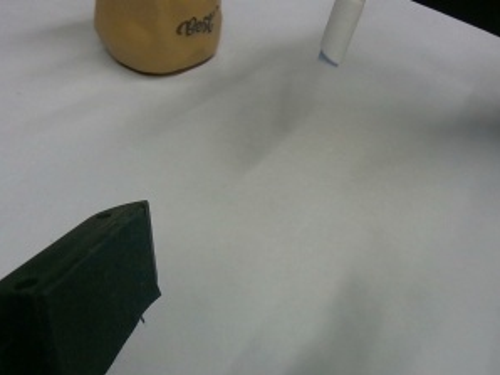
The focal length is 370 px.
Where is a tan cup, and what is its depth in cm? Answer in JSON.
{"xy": [158, 34], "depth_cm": 22.6}
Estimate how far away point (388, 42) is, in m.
0.38
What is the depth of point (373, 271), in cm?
18.1
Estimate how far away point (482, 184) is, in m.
0.25
